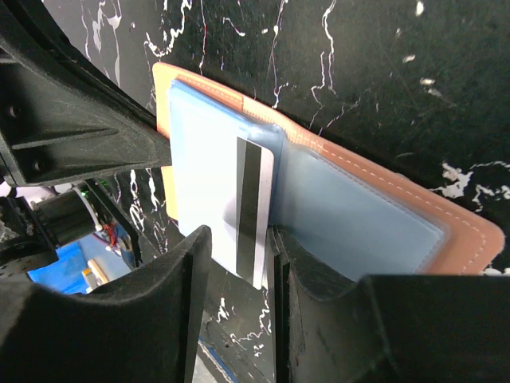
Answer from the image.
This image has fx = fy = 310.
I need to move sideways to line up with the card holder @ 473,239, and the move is 7 centimeters right.
